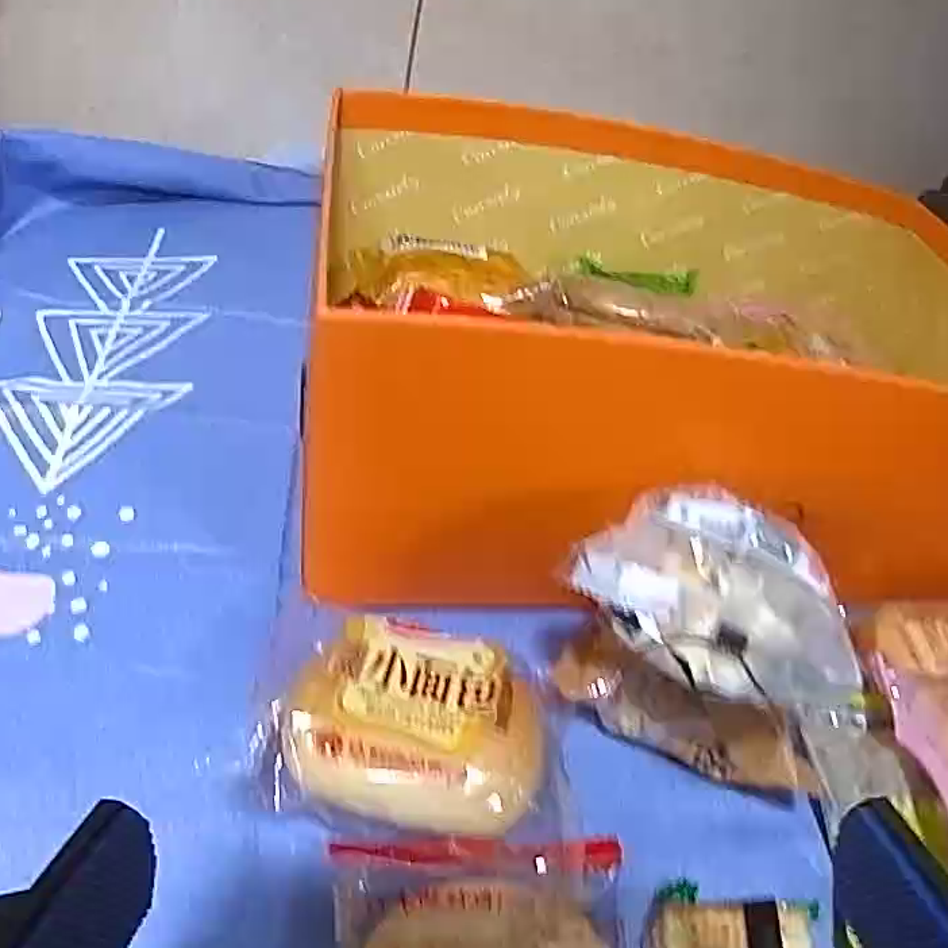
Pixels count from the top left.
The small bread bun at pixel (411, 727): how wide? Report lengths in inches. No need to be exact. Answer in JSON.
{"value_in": 3}
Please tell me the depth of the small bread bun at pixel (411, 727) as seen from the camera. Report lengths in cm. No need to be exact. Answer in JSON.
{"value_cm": 22}
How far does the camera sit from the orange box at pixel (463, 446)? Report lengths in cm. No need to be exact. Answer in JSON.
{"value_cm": 24}
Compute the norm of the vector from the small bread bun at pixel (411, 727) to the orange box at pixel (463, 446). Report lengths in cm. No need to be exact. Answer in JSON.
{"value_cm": 8}
